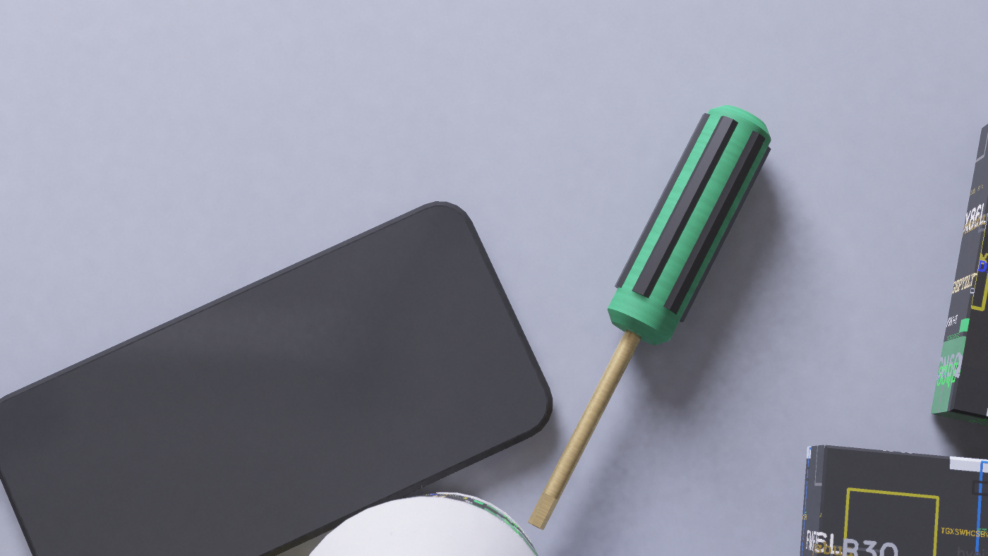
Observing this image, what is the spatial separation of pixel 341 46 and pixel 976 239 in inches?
7.93

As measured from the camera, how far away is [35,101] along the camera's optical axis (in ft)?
1.64

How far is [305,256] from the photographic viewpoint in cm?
49.4

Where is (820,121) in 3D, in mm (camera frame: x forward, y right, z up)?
(498, 101, 48)

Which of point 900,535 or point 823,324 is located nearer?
point 900,535

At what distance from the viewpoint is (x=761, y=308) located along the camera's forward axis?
49.1cm

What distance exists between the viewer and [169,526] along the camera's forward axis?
1.561 ft

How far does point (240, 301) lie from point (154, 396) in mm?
38

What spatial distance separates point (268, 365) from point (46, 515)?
79 millimetres

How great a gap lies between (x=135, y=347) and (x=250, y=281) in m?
0.04

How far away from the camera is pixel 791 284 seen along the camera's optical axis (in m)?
0.49

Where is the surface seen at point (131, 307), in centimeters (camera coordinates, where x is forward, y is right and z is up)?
(49.2, -11.1, -0.9)

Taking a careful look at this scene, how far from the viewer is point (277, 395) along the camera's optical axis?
480 mm

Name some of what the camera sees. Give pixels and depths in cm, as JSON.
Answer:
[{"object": "screwdriver", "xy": [671, 259], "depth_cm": 47.1}]

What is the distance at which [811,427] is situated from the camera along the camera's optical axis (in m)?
0.49

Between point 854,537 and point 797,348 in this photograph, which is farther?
point 797,348

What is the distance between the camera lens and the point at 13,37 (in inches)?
19.81
